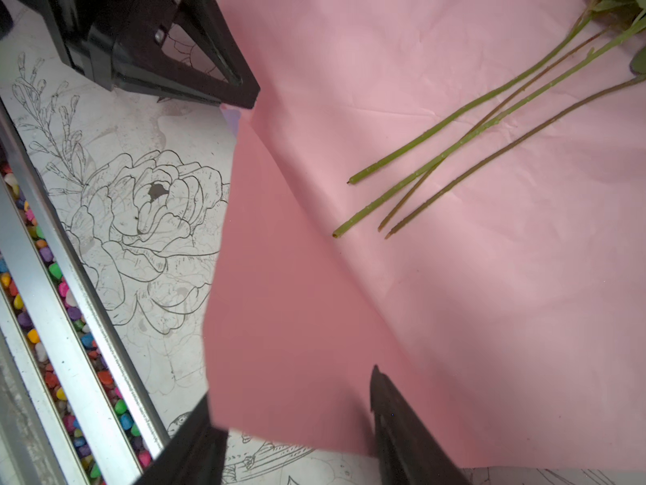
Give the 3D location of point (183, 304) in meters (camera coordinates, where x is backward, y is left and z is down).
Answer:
(-0.197, 0.105, 0.043)

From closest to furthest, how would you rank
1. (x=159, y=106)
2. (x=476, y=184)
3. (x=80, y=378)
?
(x=80, y=378) < (x=159, y=106) < (x=476, y=184)

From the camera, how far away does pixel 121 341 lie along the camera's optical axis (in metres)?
0.19

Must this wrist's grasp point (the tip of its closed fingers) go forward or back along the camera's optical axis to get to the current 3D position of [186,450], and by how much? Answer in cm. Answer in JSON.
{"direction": "back", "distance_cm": 3.3}

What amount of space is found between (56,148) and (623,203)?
0.50 metres

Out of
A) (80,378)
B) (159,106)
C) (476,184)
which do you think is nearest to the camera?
(80,378)

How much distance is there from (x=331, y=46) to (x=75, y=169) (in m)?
0.25

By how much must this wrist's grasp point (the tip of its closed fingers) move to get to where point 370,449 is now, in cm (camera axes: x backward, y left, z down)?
(-0.2, -2.5, 1.8)

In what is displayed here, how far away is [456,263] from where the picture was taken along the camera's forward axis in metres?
0.24

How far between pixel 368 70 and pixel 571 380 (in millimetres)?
300

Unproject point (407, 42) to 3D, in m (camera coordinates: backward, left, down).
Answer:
(-0.281, -0.084, -0.191)

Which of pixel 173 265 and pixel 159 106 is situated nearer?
pixel 173 265

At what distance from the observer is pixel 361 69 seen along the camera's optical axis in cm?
26.6

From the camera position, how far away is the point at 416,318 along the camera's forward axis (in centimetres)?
22.2

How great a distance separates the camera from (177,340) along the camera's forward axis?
0.19 m

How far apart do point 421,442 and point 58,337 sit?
24.0cm

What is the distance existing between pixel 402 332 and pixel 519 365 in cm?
9.5

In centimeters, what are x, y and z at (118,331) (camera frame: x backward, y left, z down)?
(-18.7, 14.9, 6.0)

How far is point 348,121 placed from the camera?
0.25m

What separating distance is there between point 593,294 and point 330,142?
0.25 metres

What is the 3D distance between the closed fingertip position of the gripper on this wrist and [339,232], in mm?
144

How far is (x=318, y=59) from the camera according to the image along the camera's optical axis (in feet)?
0.86

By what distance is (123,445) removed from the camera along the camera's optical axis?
0.568ft

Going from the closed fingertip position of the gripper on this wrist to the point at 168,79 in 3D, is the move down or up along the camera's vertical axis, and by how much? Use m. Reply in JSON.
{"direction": "up", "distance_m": 0.128}

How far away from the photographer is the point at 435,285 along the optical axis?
0.756 ft

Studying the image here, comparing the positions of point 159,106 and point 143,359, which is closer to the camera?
point 143,359

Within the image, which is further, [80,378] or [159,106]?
[159,106]
